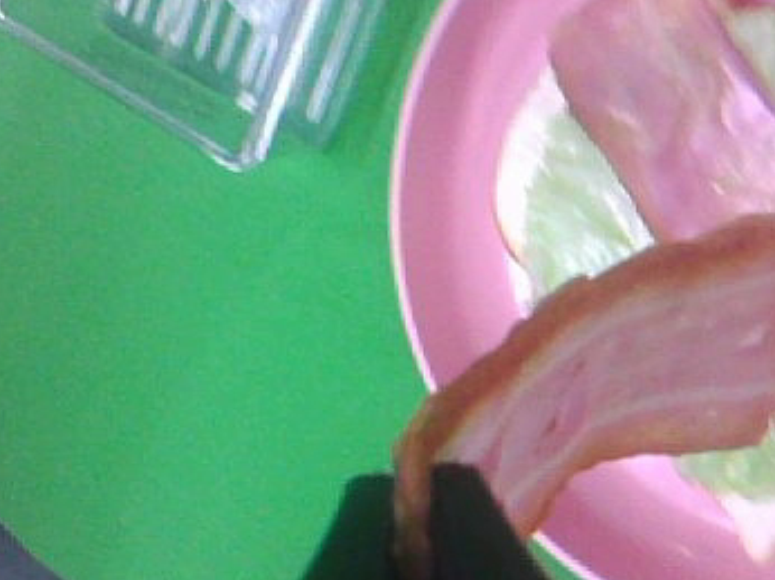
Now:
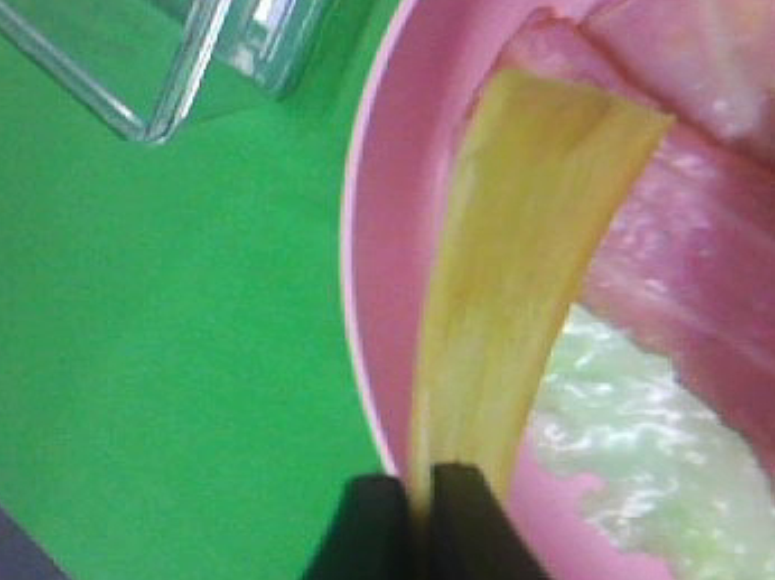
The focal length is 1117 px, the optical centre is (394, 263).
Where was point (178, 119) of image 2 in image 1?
[257, 146]
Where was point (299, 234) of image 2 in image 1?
[339, 257]
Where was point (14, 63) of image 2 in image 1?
[86, 163]
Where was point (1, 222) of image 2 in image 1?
[70, 300]
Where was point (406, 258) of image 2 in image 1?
[438, 240]
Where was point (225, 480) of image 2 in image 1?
[279, 485]
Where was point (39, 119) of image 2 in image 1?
[108, 205]
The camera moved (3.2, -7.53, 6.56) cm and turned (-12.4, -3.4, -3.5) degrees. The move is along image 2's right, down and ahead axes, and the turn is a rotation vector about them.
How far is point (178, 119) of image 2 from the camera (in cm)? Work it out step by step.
Match in image 1: (257, 146)
Lens distortion: small
With the camera's turn undone = (257, 146) rotated by (12.4, 3.4, 3.5) degrees = (334, -113)
Parallax in y = -113 - 119 = -232 px
Pixels from centre = -113 - 263 = -376 px
Depth = (focal length * move down - pixels from centre * move ahead) / parallax = (1117 * (-7.53) - (-376) * 6.56) / (-232) = (-8411.01 - (-2466.56)) / (-232) = -5944.45 / (-232) = 25.6 cm
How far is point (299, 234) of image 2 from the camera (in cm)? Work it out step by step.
Match in image 1: (339, 257)
Lens distortion: small
With the camera's turn undone = (339, 257) rotated by (12.4, 3.4, 3.5) degrees = (413, 10)
Parallax in y = 10 - 234 = -224 px
Pixels from centre = 10 - 263 = -253 px
Depth = (focal length * move down - pixels from centre * move ahead) / parallax = (1117 * (-7.53) - (-253) * 6.56) / (-224) = (-8411.01 - (-1659.68)) / (-224) = -6751.33 / (-224) = 30.1 cm
